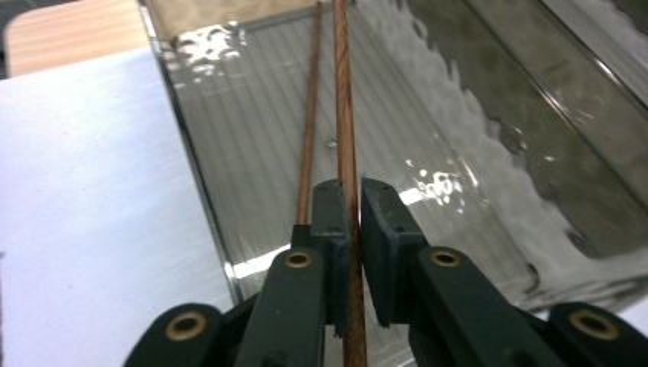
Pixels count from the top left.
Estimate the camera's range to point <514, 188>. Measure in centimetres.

Estimated at 21.4 cm.

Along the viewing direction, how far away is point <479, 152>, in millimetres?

Estimated at 223 mm.

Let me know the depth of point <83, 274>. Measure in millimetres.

About 174 mm.

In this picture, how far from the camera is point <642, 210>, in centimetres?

Roughly 21.0 cm.

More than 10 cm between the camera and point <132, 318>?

yes

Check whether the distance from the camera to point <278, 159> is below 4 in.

no

